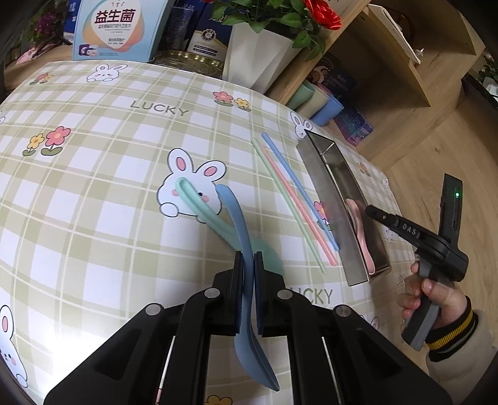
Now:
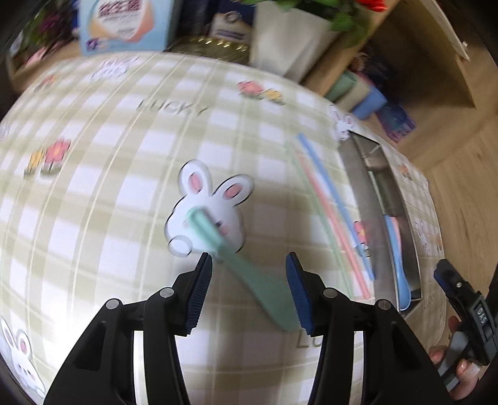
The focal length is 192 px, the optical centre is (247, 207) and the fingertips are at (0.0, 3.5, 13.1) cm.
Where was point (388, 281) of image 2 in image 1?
[352, 249]
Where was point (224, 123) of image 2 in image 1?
[202, 122]
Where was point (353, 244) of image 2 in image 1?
[315, 218]
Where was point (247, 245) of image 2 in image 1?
[224, 210]
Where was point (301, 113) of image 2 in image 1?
[265, 118]
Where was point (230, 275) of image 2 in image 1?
[212, 233]
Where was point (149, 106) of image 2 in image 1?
[140, 106]
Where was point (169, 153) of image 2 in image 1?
[159, 142]
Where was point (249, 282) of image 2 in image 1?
[229, 240]
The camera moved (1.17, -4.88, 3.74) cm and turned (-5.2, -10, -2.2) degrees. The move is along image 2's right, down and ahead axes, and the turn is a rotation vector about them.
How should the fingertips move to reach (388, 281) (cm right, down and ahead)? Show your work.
Match in image 1: (352, 249)
Lens distortion: too large to triangulate
Depth ≈ 17.6 cm
Right of the camera ≈ 17.4 cm
Down from the camera ≈ 9.1 cm
Offset = (right, down, depth) - fingertips = (17.4, 9.1, 17.6) - (0.0, 3.5, 13.1) = (17.4, 5.6, 4.5) cm
Between the fingers? no
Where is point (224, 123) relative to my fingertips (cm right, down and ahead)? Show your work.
Match in image 1: (202, 122)
Lens distortion: too large to triangulate
Depth ≈ 22.1 cm
Right of the camera ≈ -2.8 cm
Down from the camera ≈ -10.4 cm
Offset = (right, down, depth) - fingertips = (-2.8, -10.4, 22.1) - (0.0, 3.5, 13.1) = (-2.8, -13.9, 9.0) cm
Between the fingers? no
